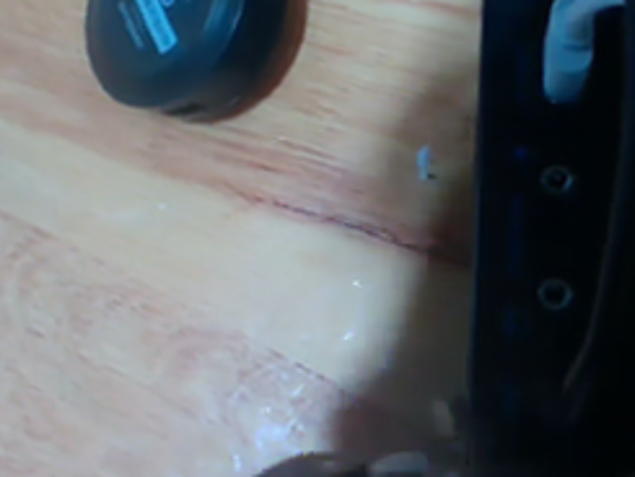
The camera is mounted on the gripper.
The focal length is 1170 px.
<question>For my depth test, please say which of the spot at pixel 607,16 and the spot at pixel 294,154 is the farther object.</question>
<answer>the spot at pixel 294,154</answer>
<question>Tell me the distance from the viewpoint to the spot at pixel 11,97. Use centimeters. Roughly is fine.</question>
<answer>about 33 cm</answer>
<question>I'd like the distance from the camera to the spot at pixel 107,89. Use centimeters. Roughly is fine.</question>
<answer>about 31 cm</answer>
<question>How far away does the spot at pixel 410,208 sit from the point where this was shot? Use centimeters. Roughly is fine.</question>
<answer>about 31 cm</answer>
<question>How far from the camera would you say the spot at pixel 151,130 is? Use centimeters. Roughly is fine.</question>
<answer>about 33 cm</answer>
